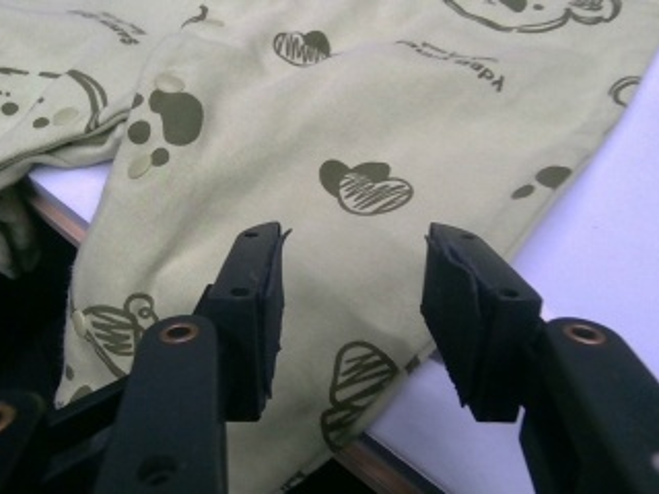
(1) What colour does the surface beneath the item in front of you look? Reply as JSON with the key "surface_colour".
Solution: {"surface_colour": "pale lavender"}
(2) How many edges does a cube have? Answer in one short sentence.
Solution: A cube has twelve edges.
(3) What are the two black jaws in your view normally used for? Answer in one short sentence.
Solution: They are used to grip and hold objects.
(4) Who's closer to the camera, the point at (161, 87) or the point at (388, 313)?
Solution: point at (388, 313)
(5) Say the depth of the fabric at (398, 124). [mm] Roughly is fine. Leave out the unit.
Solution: 167
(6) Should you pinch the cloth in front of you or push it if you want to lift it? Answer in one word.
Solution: Pinch
